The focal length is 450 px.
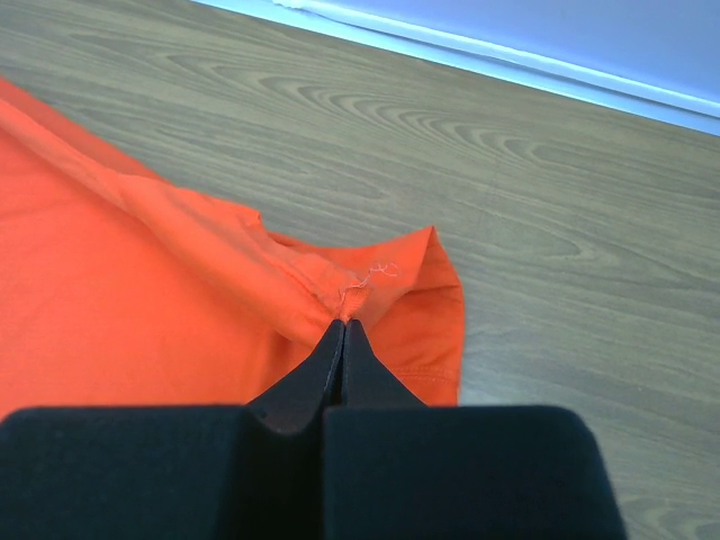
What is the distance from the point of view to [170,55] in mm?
395

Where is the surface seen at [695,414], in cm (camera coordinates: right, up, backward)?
(22.0, -9.3, -29.0)

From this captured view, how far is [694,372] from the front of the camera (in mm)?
299

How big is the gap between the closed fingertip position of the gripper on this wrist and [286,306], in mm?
116

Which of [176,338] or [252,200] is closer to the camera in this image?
[176,338]

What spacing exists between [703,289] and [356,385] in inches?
13.24

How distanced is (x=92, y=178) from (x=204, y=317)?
138 mm

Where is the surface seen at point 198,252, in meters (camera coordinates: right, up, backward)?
(-0.106, 0.013, -0.289)

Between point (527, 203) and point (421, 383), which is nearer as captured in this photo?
point (421, 383)

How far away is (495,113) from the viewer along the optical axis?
14.57 inches

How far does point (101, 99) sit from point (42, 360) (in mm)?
223

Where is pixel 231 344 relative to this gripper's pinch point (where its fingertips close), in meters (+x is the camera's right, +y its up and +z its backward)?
(-0.085, -0.030, -0.157)

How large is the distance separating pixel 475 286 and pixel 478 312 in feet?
0.063

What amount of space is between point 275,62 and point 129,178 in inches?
6.46

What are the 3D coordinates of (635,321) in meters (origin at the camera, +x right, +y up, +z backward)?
(0.192, -0.034, -0.311)

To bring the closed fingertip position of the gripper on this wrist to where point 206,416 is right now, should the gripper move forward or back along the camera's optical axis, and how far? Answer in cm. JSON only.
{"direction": "back", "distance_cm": 11.5}

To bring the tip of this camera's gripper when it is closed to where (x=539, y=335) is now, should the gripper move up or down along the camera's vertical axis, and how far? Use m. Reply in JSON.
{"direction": "down", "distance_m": 0.024}

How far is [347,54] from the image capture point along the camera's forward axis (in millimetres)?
392

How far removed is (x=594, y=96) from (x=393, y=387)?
401mm

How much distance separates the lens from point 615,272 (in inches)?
12.71

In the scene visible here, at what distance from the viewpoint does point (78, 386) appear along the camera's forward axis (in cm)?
30.0

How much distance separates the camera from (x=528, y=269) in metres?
0.324

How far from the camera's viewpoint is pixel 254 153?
0.360 metres

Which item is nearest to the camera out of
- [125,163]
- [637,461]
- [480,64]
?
[637,461]

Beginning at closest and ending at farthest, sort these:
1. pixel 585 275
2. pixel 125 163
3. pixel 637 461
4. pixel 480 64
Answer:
pixel 637 461, pixel 585 275, pixel 125 163, pixel 480 64

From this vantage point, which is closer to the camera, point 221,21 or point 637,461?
point 637,461

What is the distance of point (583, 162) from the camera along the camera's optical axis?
35.3 centimetres
